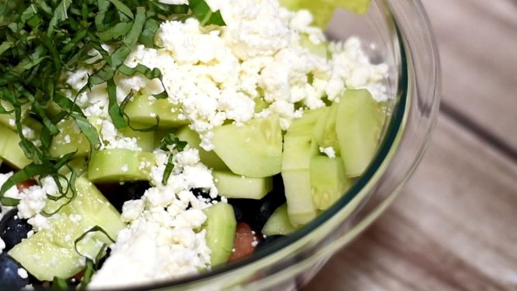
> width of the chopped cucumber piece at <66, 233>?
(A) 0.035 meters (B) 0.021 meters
(B) 0.021 meters
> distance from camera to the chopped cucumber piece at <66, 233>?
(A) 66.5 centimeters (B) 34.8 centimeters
(B) 34.8 centimeters
